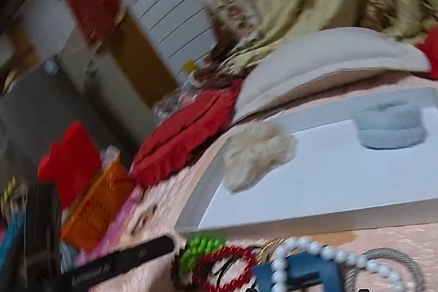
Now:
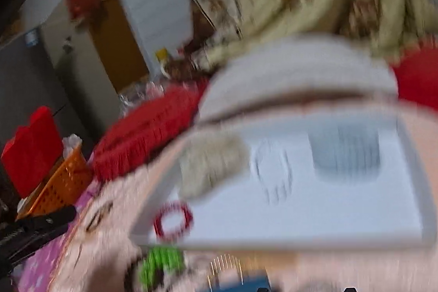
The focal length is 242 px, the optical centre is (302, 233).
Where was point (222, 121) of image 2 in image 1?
[261, 115]
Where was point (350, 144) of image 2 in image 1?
[393, 114]
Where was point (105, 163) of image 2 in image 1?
[146, 169]
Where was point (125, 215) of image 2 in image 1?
[170, 213]
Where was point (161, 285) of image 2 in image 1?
[210, 273]
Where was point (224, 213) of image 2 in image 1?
[274, 196]
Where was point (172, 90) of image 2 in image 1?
[205, 94]
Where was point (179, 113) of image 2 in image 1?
[216, 113]
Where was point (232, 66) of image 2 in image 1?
[262, 64]
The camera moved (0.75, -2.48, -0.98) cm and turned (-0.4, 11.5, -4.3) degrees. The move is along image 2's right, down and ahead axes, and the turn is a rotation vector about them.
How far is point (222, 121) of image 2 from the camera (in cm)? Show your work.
Match in image 1: (261, 115)
Lens distortion: too large to triangulate
Estimated depth ~ 44.1 cm
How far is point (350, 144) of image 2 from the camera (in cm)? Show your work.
Match in image 1: (393, 114)
Lens distortion: too large to triangulate
Estimated depth ~ 24.0 cm
